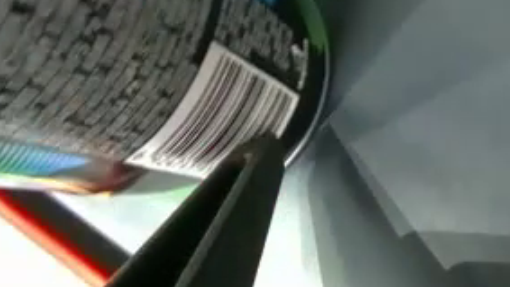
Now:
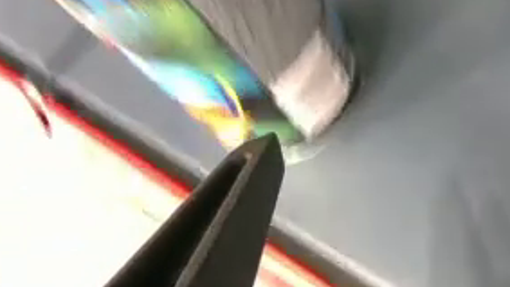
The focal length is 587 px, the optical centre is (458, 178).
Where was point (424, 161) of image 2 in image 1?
[403, 181]
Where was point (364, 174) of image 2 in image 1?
[302, 200]
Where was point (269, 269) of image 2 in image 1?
out of view
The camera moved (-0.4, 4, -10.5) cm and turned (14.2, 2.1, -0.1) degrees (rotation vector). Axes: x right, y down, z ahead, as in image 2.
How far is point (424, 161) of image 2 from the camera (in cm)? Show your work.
In image 1: (403, 181)
Lens distortion: small
With the camera's turn undone = (403, 181) rotated by (-14.2, -2.1, 0.1) degrees = (379, 330)
Disparity in y = 330 − 161 = 169 px
Pixels from centre = 330 − 178 = 152 px
Depth = (focal length × move down − pixels from centre × move ahead) / disparity = (587 × 4 − 152 × (-10.5)) / 169 = (2348 − (-1596)) / 169 = 3944 / 169 = 23.3 cm
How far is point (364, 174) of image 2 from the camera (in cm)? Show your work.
In image 1: (302, 200)
Lens distortion: small
With the camera's turn undone = (302, 200) rotated by (-14.2, -2.1, 0.1) degrees = (271, 351)
Disparity in y = 351 − 174 = 177 px
Pixels from centre = 351 − 178 = 173 px
Depth = (focal length × move down − pixels from centre × move ahead) / disparity = (587 × 4 − 173 × (-10.5)) / 177 = (2348 − (-1816.5)) / 177 = 4164.5 / 177 = 23.5 cm
